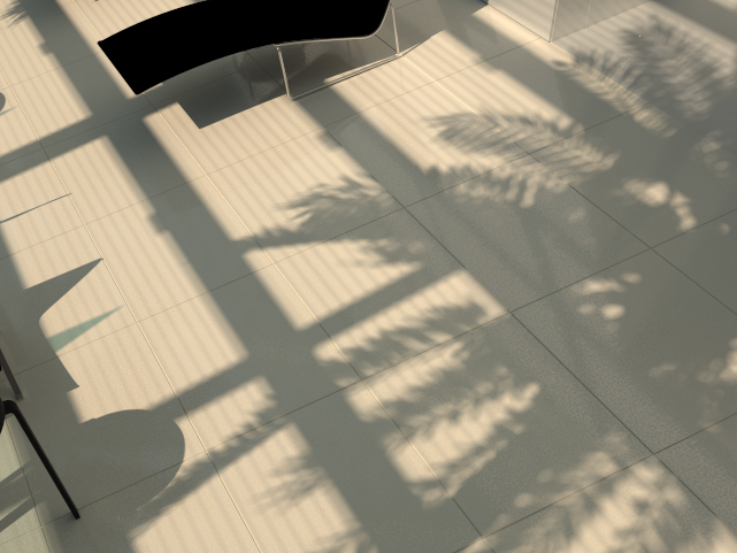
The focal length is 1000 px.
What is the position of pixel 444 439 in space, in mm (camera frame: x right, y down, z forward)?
(340, 719, 4429)

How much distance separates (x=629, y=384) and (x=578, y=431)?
0.36 meters

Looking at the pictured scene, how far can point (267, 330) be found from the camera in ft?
17.1

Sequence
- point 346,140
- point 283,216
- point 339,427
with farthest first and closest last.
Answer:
point 346,140 → point 283,216 → point 339,427

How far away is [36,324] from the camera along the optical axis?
5574 mm

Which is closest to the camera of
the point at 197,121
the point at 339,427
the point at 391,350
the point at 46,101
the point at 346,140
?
the point at 339,427

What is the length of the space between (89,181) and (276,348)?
232cm

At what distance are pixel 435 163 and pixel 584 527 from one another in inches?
111

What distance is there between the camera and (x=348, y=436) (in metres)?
4.53

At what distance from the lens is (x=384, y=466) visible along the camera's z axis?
4356mm

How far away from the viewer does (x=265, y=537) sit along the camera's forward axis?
13.6ft

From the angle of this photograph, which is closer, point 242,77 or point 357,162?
point 357,162

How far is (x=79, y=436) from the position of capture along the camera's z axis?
15.8 ft

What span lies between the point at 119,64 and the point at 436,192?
2391mm

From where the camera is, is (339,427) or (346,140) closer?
(339,427)

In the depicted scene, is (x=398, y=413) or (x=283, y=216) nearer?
(x=398, y=413)

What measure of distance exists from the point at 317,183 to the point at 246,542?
2.69 m

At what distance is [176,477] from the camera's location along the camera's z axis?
449cm

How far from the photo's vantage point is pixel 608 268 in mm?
5190

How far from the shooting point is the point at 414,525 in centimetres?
407

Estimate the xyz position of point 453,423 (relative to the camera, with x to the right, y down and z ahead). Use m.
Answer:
(0.39, 0.66, 4.50)

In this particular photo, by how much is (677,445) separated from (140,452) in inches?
95.3

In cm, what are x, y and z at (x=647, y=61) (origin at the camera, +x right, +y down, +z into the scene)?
(173, -130, 671)
